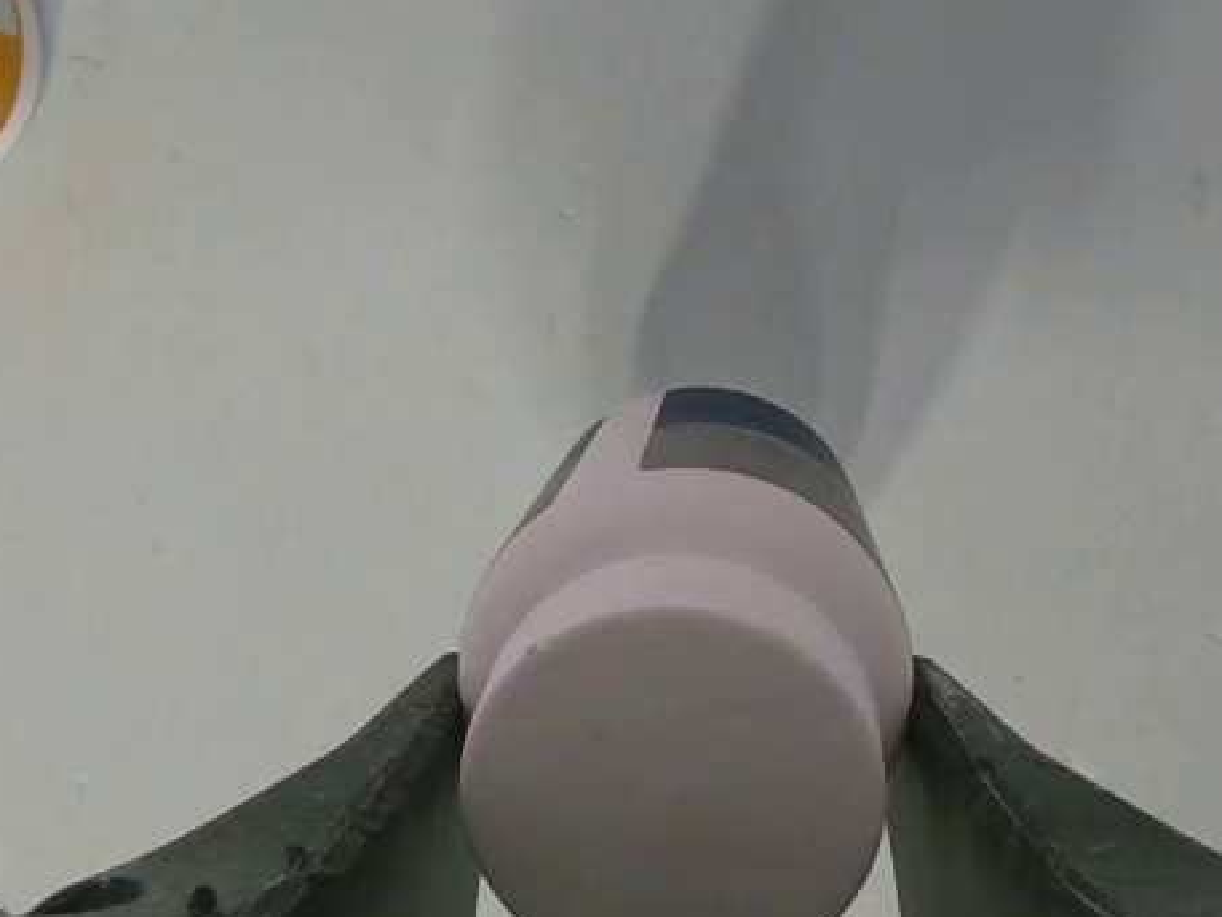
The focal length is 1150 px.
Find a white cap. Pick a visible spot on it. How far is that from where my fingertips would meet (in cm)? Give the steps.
Where the fingertips would meet: at (692, 685), depth ~ 14.9 cm
White cap: at (675, 736), depth ~ 10.6 cm
Ahead = object depth - fingertip depth = 10.6 - 14.9 = -4.3 cm
Right of the fingertips ~ -0.1 cm
Down from the fingertips ~ 0.0 cm
Total distance = sqrt(ahead**2 + right**2 + down**2) = sqrt((-4.3)**2 + (-0.1)**2 + 0.0**2) = 4.3 cm
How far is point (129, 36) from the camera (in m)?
0.21
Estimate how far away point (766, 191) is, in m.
0.20
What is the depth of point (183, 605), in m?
0.23
